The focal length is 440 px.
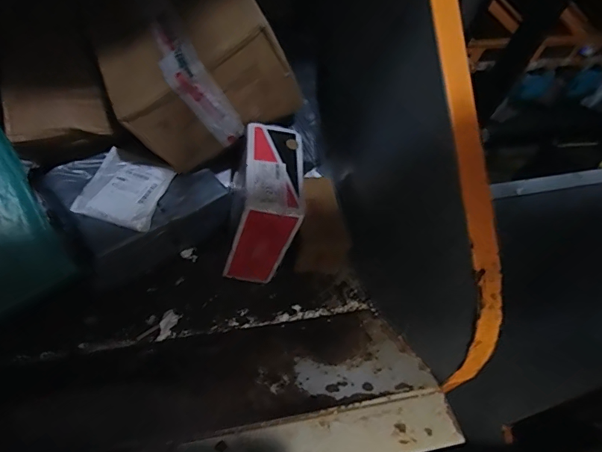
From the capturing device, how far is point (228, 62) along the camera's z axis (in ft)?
1.947

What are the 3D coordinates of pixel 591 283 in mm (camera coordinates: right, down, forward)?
(840, 173, 1469)

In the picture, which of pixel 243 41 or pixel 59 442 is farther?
pixel 243 41

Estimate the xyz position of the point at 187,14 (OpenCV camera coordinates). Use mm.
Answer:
(-158, -290, 599)

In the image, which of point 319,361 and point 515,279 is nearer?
point 319,361

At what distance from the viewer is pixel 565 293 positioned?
1.513 metres

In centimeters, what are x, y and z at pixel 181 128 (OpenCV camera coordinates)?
(-18.1, -14.7, 64.7)

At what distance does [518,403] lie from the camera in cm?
161.5

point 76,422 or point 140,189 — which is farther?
point 140,189

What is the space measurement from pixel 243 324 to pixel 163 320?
5.09 inches

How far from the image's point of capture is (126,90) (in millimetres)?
587

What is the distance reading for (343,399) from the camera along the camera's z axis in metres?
0.581

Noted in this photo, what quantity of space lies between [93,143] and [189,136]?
0.197 meters

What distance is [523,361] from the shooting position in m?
1.595

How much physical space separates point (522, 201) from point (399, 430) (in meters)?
1.142

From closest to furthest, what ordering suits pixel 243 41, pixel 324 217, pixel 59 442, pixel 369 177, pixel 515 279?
pixel 59 442 → pixel 243 41 → pixel 324 217 → pixel 369 177 → pixel 515 279

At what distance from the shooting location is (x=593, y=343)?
1.474m

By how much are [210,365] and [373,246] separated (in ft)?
1.223

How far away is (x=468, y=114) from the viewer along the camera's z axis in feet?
1.841

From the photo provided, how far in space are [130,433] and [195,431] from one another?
78 mm

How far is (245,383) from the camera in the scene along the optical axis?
0.585m

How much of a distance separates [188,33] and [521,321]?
4.721 ft

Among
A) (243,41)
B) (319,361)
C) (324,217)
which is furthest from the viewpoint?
(324,217)
